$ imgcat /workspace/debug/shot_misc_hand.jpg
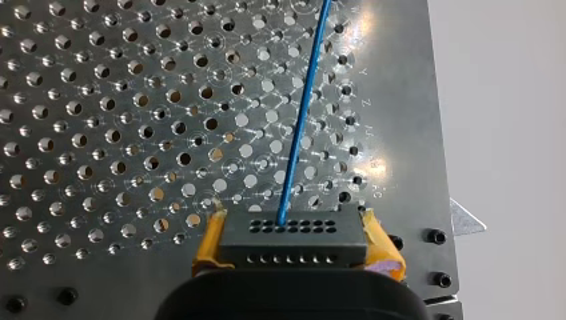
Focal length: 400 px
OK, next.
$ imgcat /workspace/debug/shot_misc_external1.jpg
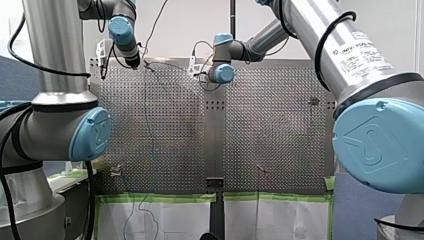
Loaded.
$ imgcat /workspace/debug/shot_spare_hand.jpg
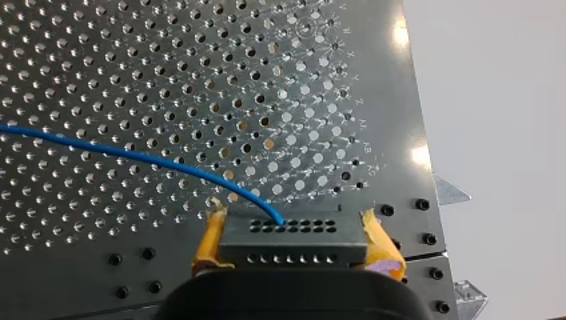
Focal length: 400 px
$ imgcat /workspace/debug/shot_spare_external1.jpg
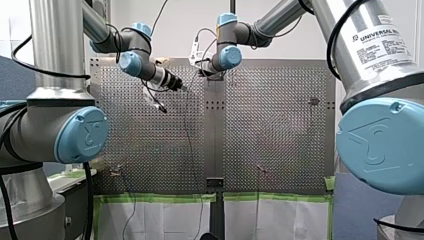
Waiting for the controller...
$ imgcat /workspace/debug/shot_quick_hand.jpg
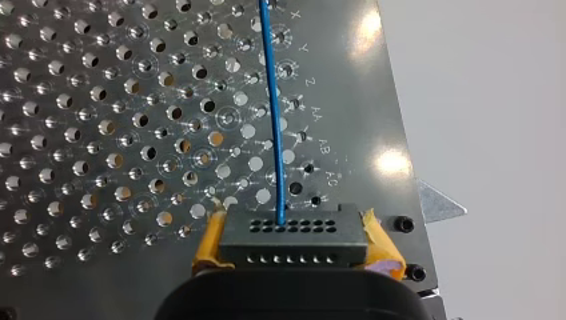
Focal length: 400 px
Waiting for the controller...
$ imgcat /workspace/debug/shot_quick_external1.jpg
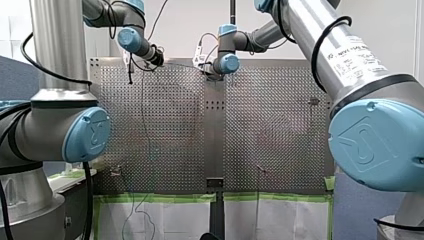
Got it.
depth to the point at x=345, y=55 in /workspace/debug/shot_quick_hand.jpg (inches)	9.5
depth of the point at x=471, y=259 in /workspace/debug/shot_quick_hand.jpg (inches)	10.4
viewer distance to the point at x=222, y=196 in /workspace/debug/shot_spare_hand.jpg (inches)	13.8
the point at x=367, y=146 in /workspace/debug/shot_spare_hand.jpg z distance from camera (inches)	13.5
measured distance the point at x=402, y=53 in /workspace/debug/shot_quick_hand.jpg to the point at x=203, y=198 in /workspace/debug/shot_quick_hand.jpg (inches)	6.0
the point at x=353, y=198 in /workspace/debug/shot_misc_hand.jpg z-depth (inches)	10.6
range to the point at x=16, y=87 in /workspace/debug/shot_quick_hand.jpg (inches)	9.2
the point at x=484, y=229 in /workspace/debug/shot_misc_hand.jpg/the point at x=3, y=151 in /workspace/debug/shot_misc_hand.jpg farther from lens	point at x=484, y=229 in /workspace/debug/shot_misc_hand.jpg
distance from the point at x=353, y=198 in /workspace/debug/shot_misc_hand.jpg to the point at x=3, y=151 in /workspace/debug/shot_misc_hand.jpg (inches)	8.6
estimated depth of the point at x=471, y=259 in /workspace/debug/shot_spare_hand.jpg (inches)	14.2
